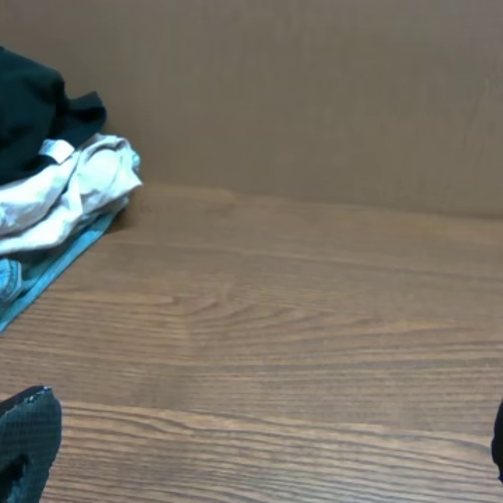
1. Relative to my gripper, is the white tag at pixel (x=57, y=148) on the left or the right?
Left
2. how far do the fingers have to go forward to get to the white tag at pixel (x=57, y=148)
34.9 centimeters
